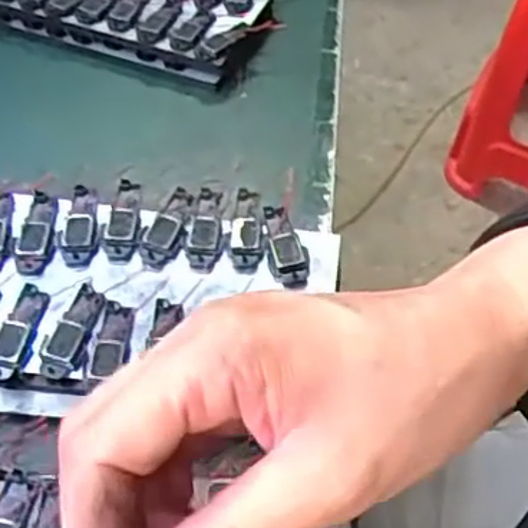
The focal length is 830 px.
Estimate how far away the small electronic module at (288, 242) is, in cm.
35.5
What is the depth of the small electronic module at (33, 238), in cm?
35.3
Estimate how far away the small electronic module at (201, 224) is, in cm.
35.9
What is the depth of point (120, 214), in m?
0.356
